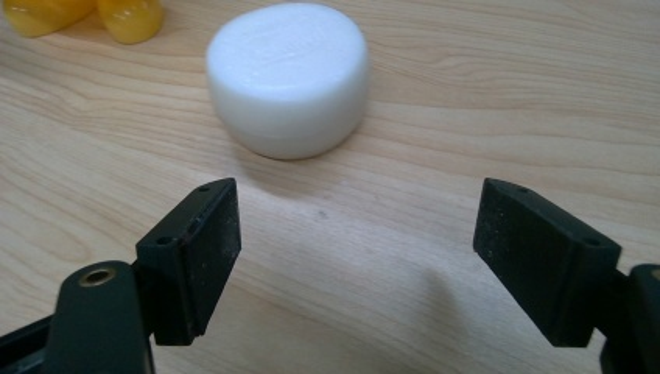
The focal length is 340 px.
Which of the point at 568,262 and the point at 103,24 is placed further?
the point at 103,24

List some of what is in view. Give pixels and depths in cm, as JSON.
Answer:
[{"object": "tabletop", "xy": [467, 117], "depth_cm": 15.6}, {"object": "white puck", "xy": [288, 75], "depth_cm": 12.1}]

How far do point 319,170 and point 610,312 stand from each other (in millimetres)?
102

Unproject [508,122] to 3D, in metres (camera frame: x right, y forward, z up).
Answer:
(0.082, 0.154, 0.029)

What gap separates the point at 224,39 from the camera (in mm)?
131

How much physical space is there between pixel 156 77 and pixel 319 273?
0.136 metres

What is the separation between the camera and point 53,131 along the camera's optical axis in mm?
157

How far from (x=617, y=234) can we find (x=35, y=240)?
22.0cm

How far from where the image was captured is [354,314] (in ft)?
0.368

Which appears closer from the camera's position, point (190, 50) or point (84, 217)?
point (84, 217)

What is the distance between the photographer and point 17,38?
7.71 inches

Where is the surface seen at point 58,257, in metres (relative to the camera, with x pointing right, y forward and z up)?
(-0.101, 0.125, -0.026)

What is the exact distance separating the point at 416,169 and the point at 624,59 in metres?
0.136

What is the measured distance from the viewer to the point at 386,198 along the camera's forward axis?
0.441 ft

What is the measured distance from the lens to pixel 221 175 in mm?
142

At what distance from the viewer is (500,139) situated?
14.9 cm

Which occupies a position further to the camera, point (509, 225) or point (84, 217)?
point (84, 217)

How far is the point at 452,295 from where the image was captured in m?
0.115
